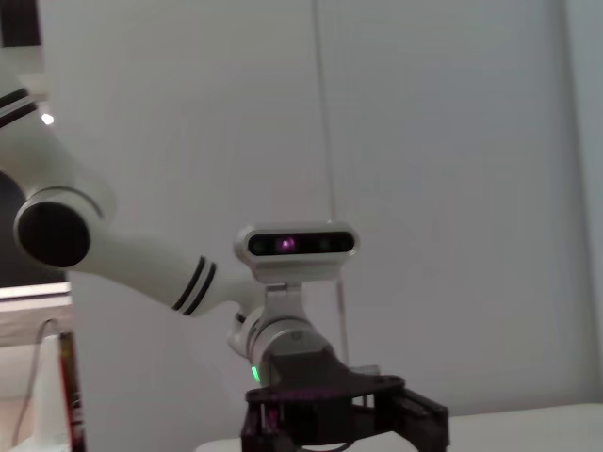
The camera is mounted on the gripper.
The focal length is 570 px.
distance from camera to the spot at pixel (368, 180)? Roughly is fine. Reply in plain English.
Its depth is about 0.82 m.
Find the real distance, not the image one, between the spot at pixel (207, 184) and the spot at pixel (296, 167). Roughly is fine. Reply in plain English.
0.13 m or so.
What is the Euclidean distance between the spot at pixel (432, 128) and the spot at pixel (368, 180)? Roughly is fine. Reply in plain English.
roughly 0.12 m
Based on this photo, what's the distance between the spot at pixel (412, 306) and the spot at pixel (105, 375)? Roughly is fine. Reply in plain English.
~0.45 m
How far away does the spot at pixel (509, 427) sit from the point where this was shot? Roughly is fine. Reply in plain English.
About 0.77 m from the camera.
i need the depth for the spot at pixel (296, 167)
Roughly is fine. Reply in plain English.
The spot at pixel (296, 167) sits about 0.81 m away.
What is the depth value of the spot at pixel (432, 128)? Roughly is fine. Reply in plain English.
It's roughly 0.82 m from the lens.
